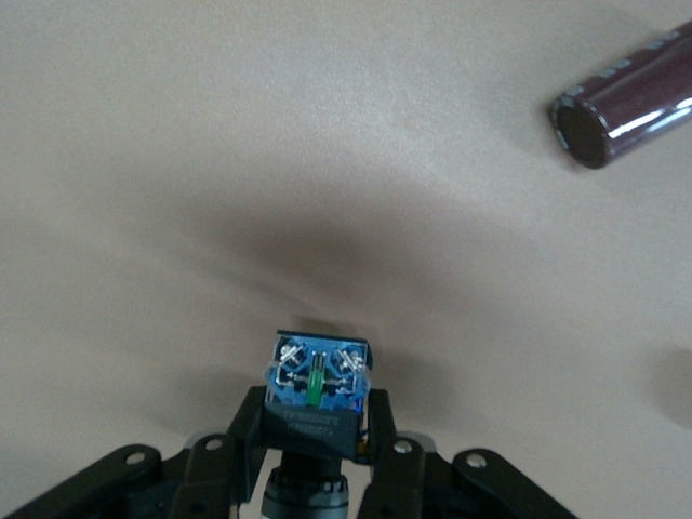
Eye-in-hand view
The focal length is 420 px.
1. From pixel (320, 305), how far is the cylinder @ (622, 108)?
13 cm.
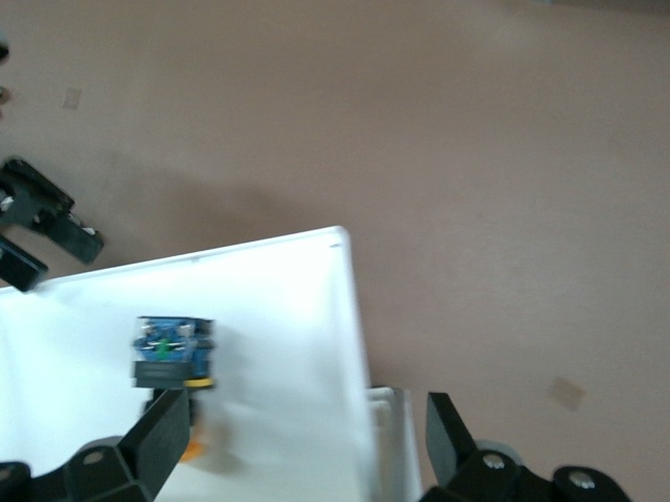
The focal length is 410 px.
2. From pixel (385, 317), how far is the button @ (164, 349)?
26 cm.
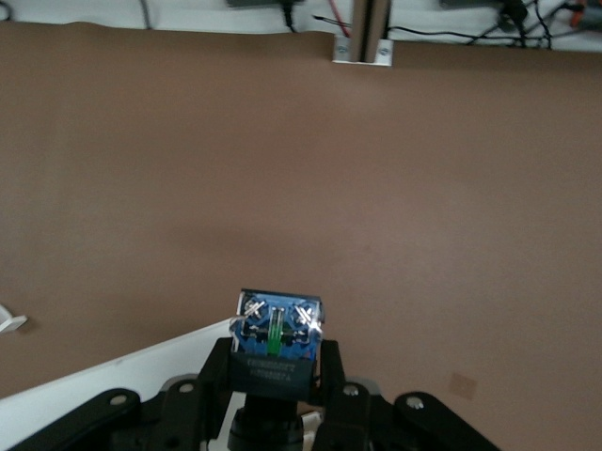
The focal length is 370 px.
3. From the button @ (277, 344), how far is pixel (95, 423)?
7 cm.
